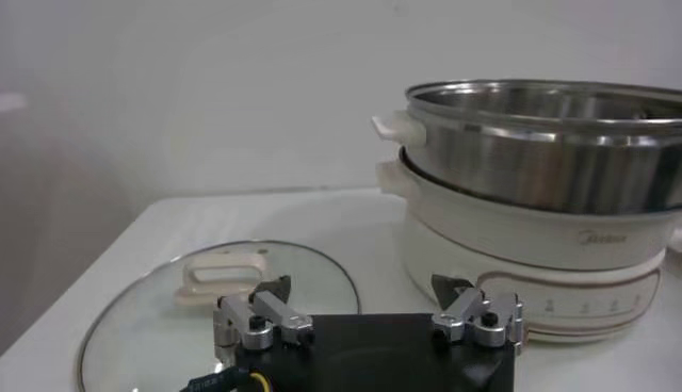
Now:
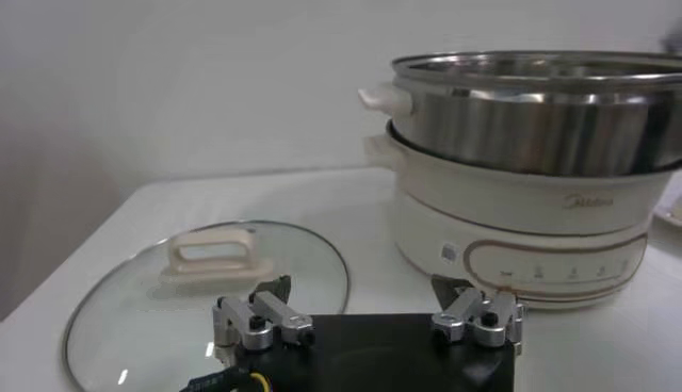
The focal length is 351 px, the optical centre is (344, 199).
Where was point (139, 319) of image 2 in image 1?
[152, 338]
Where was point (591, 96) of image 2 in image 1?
[604, 137]
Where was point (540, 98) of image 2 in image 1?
[552, 137]
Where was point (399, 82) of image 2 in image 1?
[413, 112]
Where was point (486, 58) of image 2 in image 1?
[499, 86]
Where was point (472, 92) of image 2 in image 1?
[485, 128]
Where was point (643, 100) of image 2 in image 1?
[654, 143]
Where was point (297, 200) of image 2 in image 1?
[308, 220]
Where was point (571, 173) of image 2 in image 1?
[584, 210]
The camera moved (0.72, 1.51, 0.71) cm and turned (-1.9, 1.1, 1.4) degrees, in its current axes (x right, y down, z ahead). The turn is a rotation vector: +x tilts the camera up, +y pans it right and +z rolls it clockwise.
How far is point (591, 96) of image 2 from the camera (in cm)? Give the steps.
Same point in image 1: (604, 137)
Lens distortion: small
Corrected for the turn = (604, 137) rotated by (1.9, -1.1, -1.4) degrees = (594, 120)
Parallax in y = 120 - 96 = 24 px
Pixels from centre = 120 - 199 = -79 px
Depth = (focal length · move down - pixels from centre · move ahead) / parallax = (351 · 1.51 - (-79) · 0.71) / 24 = (530.01 - (-56.09)) / 24 = 586.1 / 24 = 24.4 cm
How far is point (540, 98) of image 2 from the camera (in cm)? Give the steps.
Same point in image 1: (552, 137)
Lens distortion: small
Corrected for the turn = (552, 137) rotated by (1.9, -1.1, -1.4) degrees = (543, 121)
Parallax in y = 121 - 98 = 23 px
Pixels from centre = 121 - 199 = -78 px
Depth = (focal length · move down - pixels from centre · move ahead) / parallax = (351 · 1.51 - (-78) · 0.71) / 23 = (530.01 - (-55.38)) / 23 = 585.39 / 23 = 25.5 cm
